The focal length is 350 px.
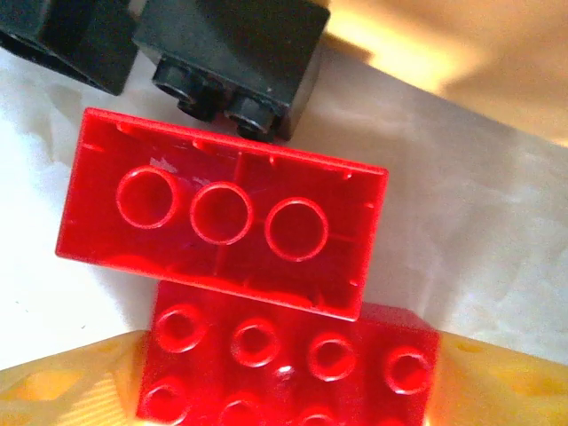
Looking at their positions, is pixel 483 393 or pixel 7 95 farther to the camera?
pixel 7 95

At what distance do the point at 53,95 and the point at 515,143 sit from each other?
12.7cm

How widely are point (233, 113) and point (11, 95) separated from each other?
71 millimetres

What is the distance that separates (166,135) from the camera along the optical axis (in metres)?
0.074

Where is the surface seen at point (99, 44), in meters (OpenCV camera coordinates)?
(-0.042, -0.039, 0.079)

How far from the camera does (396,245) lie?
0.309 feet

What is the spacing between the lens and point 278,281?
0.252 feet

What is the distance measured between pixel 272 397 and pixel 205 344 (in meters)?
0.019

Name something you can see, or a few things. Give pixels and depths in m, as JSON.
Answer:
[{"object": "studs-up red lego", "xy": [285, 364], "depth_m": 0.075}]

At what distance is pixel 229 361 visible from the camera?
7.5cm

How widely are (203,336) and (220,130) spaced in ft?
0.172

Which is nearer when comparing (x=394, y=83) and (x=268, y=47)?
(x=268, y=47)

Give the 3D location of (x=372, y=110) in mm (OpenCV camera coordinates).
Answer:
(24, -29, 94)

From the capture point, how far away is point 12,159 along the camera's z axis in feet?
0.313

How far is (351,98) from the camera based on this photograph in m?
0.094

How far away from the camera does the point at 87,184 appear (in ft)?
0.241

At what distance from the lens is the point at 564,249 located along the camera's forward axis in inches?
3.69

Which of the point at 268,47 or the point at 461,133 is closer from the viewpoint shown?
the point at 268,47
